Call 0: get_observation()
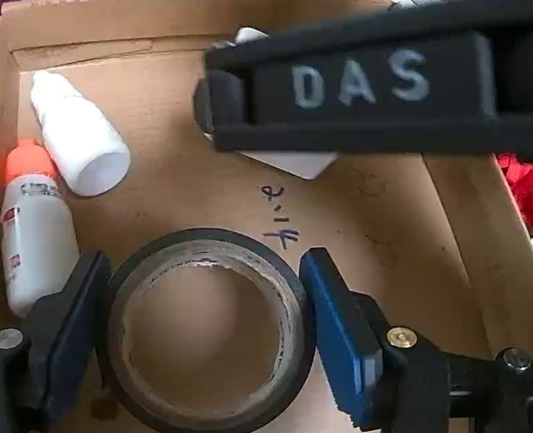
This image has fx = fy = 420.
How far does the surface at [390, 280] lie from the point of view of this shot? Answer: approximately 175mm
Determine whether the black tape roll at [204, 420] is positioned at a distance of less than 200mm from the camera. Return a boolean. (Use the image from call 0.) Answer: true
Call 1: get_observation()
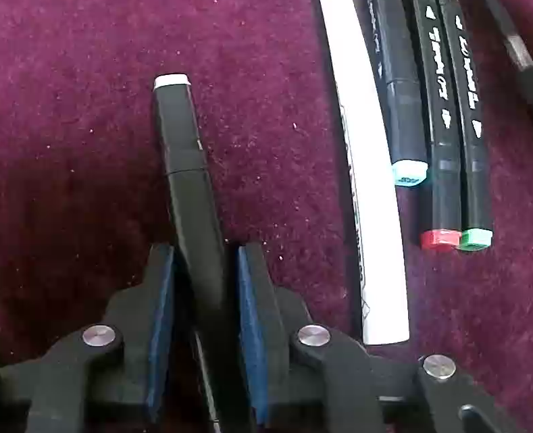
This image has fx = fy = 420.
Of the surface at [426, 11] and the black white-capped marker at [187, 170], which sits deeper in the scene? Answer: the surface at [426, 11]
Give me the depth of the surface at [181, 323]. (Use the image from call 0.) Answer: approximately 146mm
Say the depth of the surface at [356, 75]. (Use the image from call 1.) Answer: approximately 145mm
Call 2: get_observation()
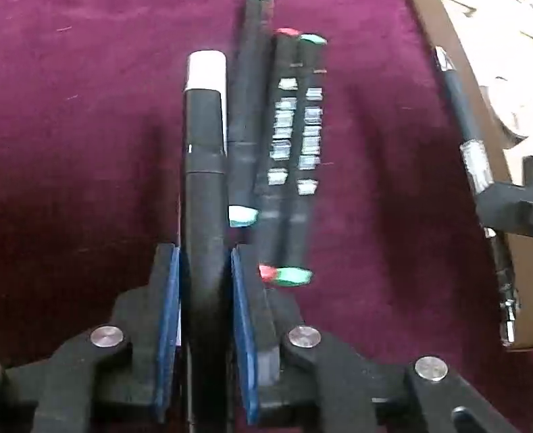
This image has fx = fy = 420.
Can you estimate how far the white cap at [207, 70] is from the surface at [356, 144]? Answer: approximately 118mm
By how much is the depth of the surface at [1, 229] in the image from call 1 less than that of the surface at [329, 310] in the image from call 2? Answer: 78mm
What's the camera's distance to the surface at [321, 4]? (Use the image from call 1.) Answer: approximately 161mm
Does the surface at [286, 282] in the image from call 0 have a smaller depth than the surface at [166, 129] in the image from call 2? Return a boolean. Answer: true
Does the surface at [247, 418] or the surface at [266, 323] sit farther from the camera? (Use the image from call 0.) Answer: the surface at [266, 323]
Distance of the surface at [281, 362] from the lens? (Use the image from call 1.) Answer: approximately 80mm
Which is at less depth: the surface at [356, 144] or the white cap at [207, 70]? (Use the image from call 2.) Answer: the white cap at [207, 70]
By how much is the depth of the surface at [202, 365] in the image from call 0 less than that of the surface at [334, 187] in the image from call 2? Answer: 78mm
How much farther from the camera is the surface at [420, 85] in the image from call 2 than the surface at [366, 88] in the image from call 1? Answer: 136mm
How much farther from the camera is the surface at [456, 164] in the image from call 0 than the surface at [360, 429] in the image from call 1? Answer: 126mm
